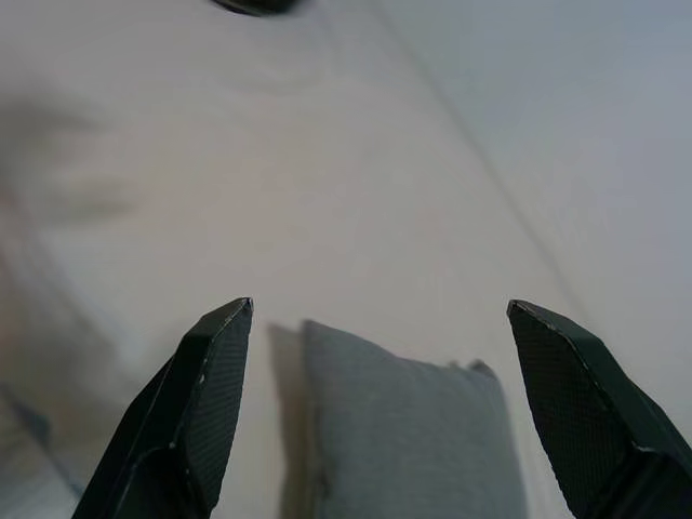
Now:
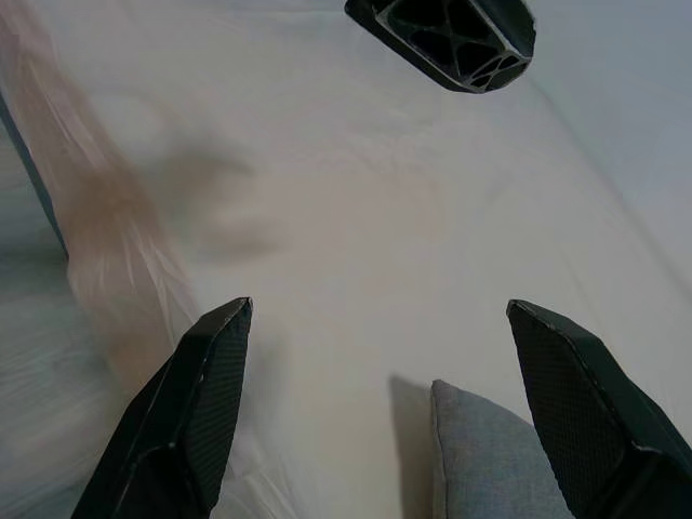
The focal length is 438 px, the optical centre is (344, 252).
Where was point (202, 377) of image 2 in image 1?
on the gripper
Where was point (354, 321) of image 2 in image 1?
[223, 276]
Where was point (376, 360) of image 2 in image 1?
hidden
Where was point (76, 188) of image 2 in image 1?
out of view
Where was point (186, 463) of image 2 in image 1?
on the gripper
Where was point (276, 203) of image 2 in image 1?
[130, 162]
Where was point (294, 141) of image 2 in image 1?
[147, 95]
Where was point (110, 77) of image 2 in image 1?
out of view
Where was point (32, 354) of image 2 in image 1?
out of view
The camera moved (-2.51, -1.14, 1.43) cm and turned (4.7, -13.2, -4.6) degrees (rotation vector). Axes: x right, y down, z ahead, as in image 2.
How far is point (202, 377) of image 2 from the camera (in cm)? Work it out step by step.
In image 1: it moves with the camera, so can't triangulate
Estimated depth ≈ 7.7 cm
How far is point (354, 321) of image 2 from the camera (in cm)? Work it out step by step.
In image 1: (223, 276)
Lens distortion: small
Without the rotation = (223, 276) rotated by (-4.7, 13.2, 4.6) degrees = (323, 305)
Parallax in x = 323 - 354 = -31 px
Pixels from centre = 323 - 344 = -21 px
Depth = (focal length * move right - pixels from centre * move ahead) / parallax = (438 * (-2.51) - (-21) * 1.43) / (-31) = (-1099.38 - (-30.03)) / (-31) = -1069.35 / (-31) = 34.5 cm
